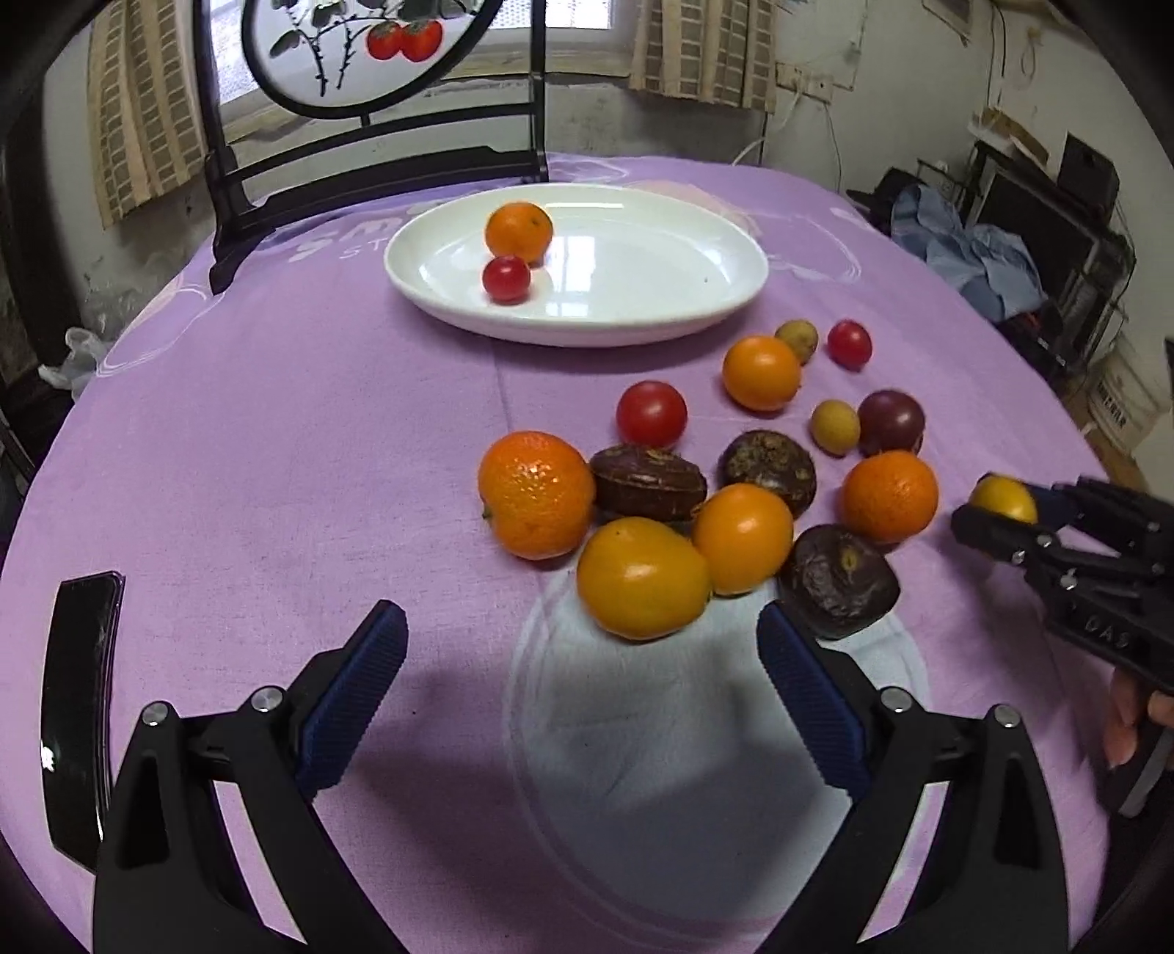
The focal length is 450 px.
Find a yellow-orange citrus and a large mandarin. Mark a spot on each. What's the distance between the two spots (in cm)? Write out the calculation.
Yellow-orange citrus: pixel (643, 578), depth ≈ 12.7 cm
Large mandarin: pixel (536, 494), depth ≈ 13.7 cm
Gap across the image ≈ 3.9 cm
Depth gap = 13.7 - 12.7 = 1.0 cm
Straight-line distance = √(gap across the image² + depth gap²) = √(3.9² + 1.0²) = 4.0 cm
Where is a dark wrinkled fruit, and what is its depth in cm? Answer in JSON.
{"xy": [839, 580], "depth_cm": 13.5}
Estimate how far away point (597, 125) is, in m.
0.816
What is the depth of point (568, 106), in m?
0.767
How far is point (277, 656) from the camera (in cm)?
12.8
